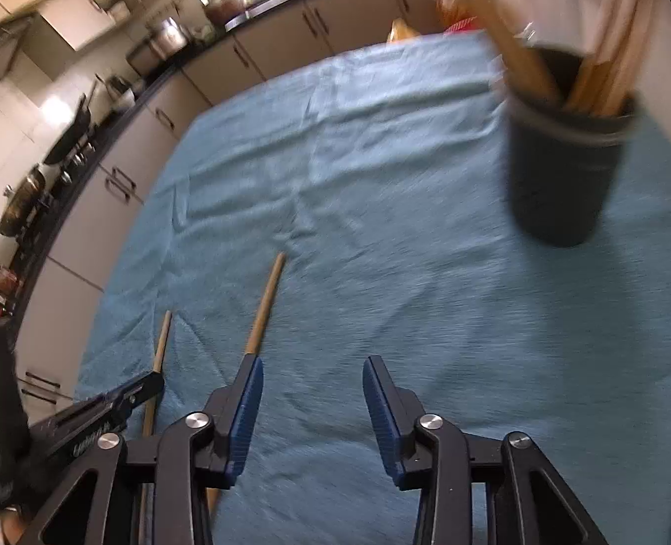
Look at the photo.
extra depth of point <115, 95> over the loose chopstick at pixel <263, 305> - 98.8 centimetres.
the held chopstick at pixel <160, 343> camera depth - 23.6 centimetres.
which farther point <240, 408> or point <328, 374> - Point <328, 374>.
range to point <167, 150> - 111.7 centimetres.
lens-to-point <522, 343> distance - 13.9 centimetres.
